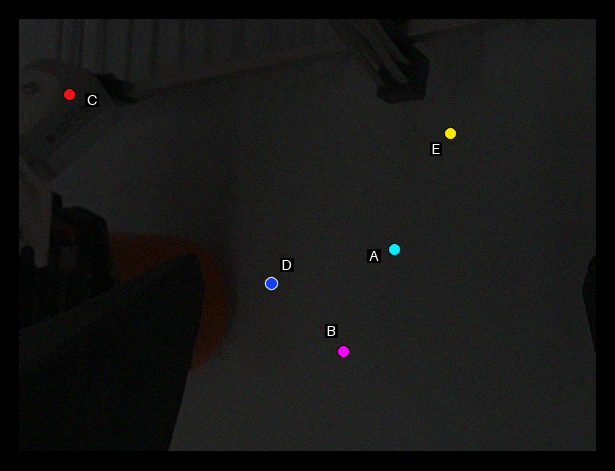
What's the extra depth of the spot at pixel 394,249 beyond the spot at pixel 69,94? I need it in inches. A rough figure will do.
The spot at pixel 394,249 sits 3 inches further back.

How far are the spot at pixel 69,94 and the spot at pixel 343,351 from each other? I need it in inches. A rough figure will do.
It's about 7 inches.

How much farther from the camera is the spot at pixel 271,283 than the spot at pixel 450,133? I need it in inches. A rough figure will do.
It's 3 inches deeper.

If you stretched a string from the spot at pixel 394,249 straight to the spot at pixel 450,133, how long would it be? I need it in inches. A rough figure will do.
The distance is about 3 inches.

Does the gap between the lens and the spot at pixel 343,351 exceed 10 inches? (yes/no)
Yes.

